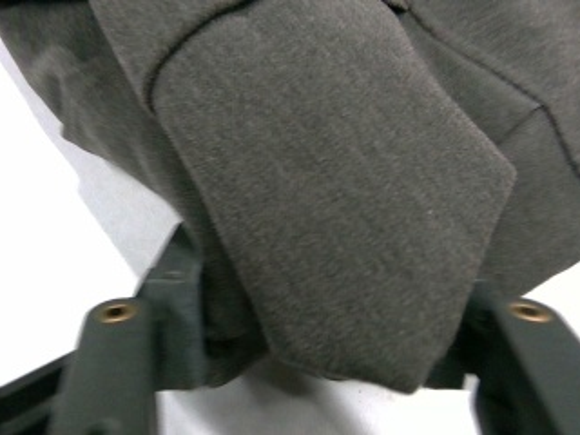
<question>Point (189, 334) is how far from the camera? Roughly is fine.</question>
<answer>~3 inches</answer>
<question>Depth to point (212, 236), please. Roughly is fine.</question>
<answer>~3 inches</answer>
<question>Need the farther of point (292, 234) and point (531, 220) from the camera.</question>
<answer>Point (531, 220)</answer>
